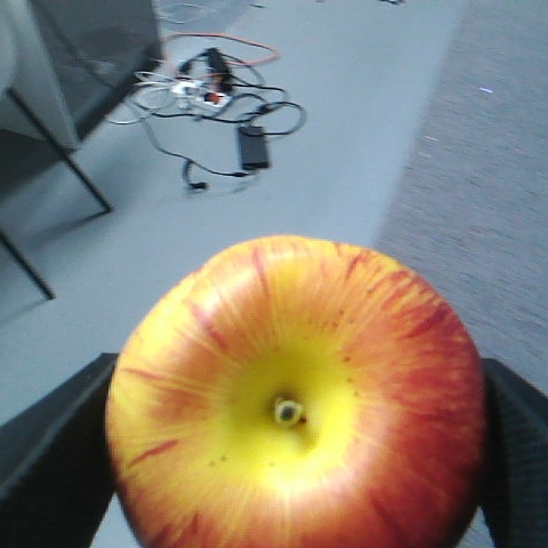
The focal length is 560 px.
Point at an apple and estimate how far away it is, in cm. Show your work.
Location: (304, 344)
Opposite edges: (110, 391), (483, 391)
Span in the image = 483 - 110 = 373 px
Physical span ≈ 6.4 cm
Distance = focal length * physical span / span in the image = 560 * 6.4 / 373 = 9.6 cm
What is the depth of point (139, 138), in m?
2.016
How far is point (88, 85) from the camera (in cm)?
198.6
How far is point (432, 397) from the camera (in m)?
0.092
